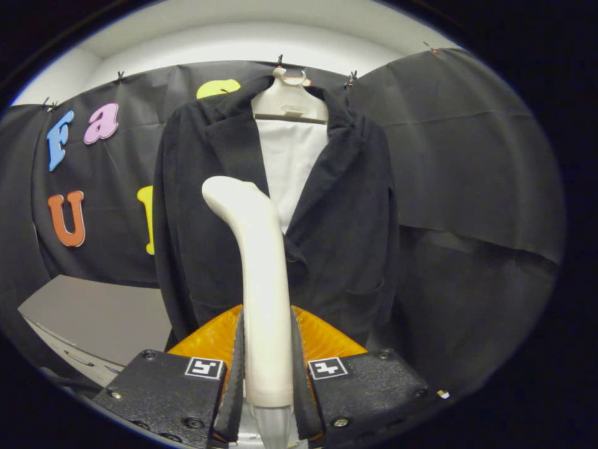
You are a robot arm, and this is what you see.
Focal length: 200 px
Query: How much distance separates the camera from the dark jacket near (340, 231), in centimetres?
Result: 31.5 centimetres
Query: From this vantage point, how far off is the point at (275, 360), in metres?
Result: 0.087 metres
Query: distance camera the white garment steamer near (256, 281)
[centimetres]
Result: 11.5 centimetres
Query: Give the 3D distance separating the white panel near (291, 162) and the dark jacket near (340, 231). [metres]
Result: 0.142 metres
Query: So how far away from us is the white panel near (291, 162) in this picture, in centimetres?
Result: 28.4 centimetres
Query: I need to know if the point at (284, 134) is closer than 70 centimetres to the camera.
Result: yes
